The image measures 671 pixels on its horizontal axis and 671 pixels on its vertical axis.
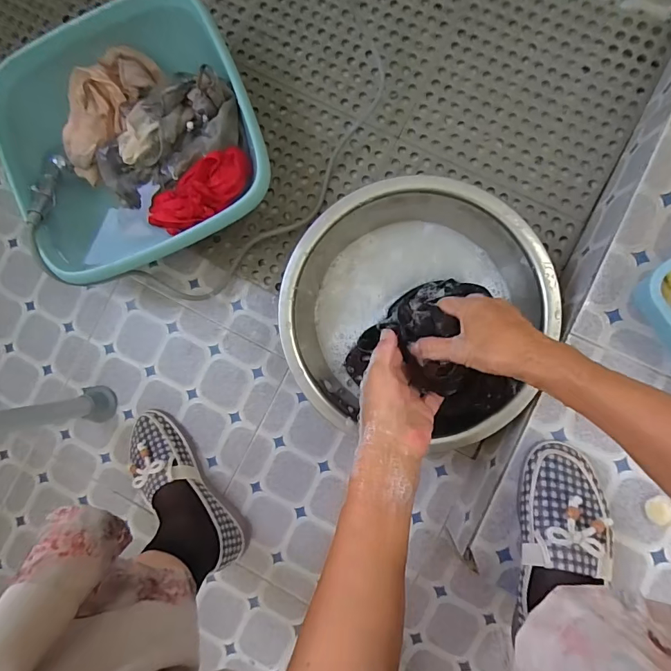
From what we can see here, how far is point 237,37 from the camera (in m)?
0.647

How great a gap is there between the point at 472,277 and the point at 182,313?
420 mm

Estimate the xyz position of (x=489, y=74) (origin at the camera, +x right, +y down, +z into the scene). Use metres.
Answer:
(0.224, -0.380, 0.606)

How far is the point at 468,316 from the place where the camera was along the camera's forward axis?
40.8 cm

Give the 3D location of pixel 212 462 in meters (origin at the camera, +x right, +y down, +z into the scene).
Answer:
(-0.184, 0.190, 0.624)

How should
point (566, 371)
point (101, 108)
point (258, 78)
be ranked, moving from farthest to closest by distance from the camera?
point (258, 78) > point (101, 108) > point (566, 371)

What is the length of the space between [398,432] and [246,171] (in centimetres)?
37.3

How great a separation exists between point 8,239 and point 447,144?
717 millimetres

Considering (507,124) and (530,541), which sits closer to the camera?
(530,541)

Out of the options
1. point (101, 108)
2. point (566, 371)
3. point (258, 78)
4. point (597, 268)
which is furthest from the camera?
point (258, 78)

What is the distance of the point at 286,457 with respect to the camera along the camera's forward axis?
61.3cm

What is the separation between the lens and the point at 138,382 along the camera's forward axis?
645mm

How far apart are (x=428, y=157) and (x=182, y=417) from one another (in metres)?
0.532

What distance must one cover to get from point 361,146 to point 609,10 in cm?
39.5

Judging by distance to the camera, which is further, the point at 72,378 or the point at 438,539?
the point at 72,378

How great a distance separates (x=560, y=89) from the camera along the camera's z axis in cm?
59.6

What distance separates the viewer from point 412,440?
14.69 inches

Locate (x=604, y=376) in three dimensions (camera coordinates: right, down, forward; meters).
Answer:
(0.202, 0.031, 0.314)

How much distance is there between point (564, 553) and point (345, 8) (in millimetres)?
772

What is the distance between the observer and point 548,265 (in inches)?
19.43

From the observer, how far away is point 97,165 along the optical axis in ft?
1.820

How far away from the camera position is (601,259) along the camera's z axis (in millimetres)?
496
